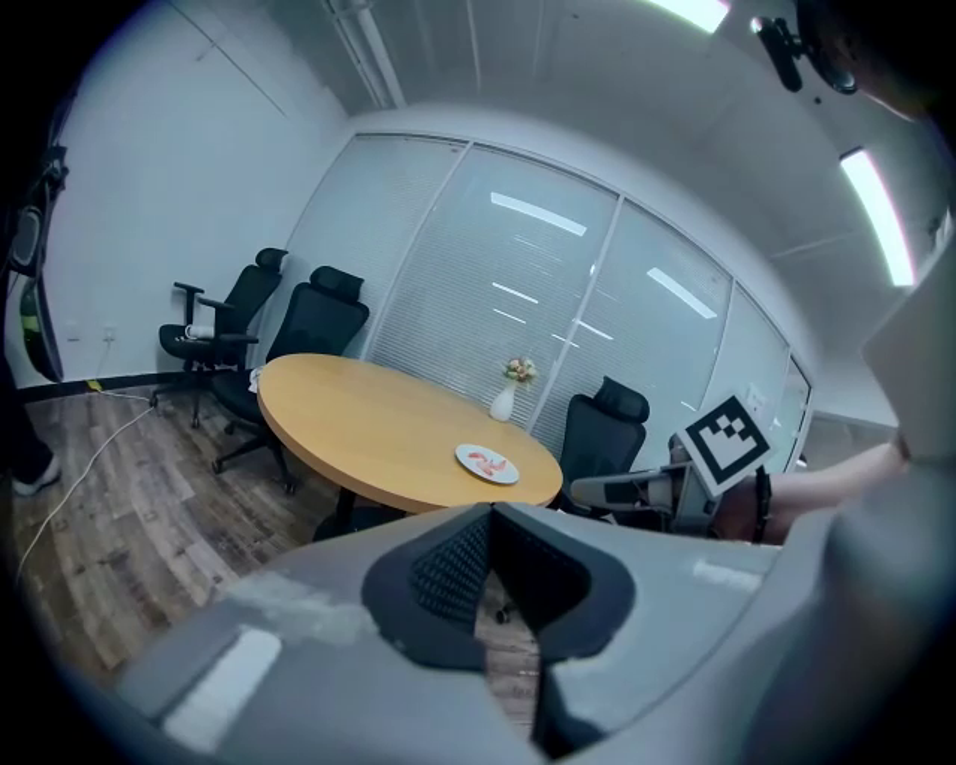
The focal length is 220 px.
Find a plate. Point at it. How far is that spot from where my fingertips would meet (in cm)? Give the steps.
Where the fingertips would meet: pixel (496, 488), depth: about 11.0 cm
Plate: pixel (480, 460), depth: about 49.2 cm
Ahead = object depth - fingertip depth = 49.2 - 11.0 = 38.2 cm
Right of the fingertips: about -0.9 cm
Down from the fingertips: about 11.9 cm
Straight-line distance = sqrt(ahead^2 + right^2 + down^2) = sqrt(38.2^2 + (-0.9)^2 + 11.9^2) = 40.0 cm
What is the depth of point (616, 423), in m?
1.054
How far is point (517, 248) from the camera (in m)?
1.170
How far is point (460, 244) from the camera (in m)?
1.191
